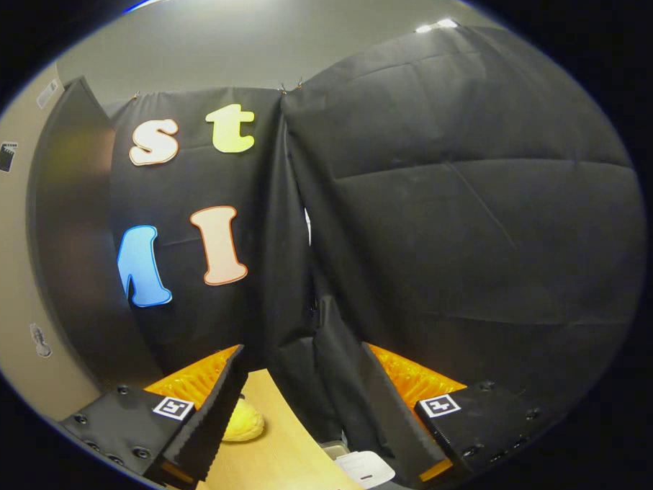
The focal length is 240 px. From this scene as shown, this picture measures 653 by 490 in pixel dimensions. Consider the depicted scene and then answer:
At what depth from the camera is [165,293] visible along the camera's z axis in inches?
23.92

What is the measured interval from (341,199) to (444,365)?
0.602m

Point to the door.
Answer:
(70,254)

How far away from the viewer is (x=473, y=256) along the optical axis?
16.30 inches

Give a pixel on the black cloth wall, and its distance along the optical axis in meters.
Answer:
(452, 225), 0.444 meters

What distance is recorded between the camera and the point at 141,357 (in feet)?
1.225

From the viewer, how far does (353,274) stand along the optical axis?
27.17 inches

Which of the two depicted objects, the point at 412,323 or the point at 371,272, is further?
the point at 371,272

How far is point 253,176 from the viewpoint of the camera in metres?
0.807

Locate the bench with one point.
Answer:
(279, 462)

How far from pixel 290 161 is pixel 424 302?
73.2 centimetres

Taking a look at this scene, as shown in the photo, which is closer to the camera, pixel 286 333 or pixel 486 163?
pixel 486 163

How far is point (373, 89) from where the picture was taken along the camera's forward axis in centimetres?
51.6

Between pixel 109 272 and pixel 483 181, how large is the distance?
842 mm

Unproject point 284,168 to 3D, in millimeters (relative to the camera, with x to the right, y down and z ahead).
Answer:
(-158, -339, 847)

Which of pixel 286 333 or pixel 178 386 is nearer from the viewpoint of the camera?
pixel 178 386

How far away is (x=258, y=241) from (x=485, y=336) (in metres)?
0.792

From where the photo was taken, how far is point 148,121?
550 millimetres

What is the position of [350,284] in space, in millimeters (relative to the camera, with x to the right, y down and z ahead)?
(75, 138, 703)

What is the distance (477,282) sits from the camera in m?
0.408
